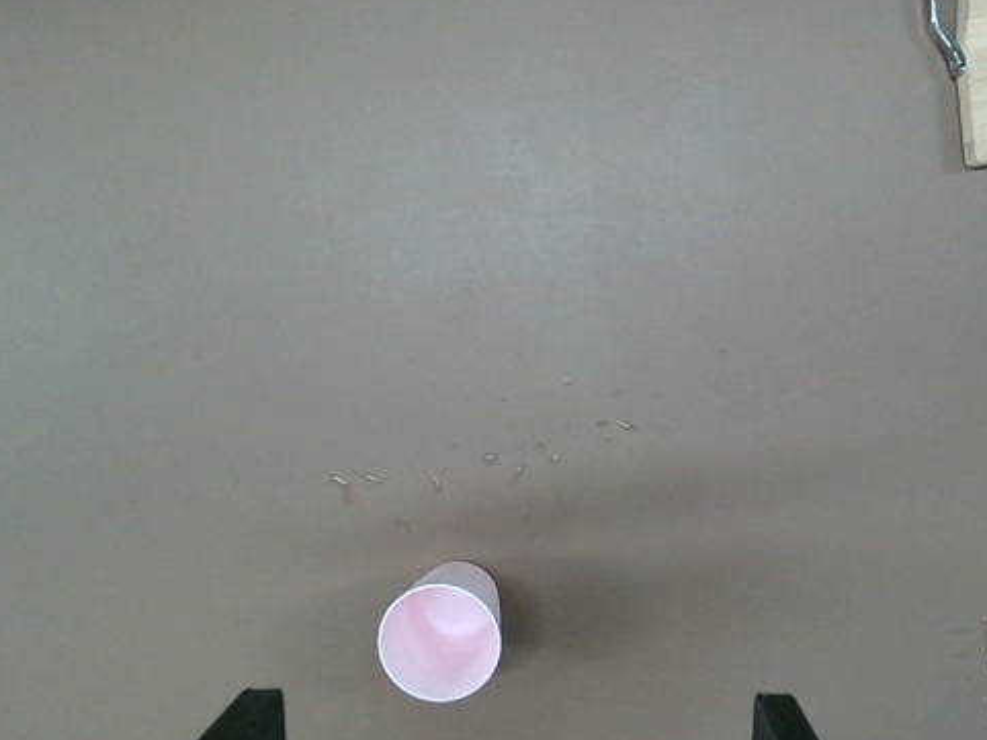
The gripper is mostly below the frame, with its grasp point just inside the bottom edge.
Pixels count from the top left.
- the pink cup observed depth: 55.6 centimetres
- side offset from the jaws to the pink cup: 8.6 centimetres left
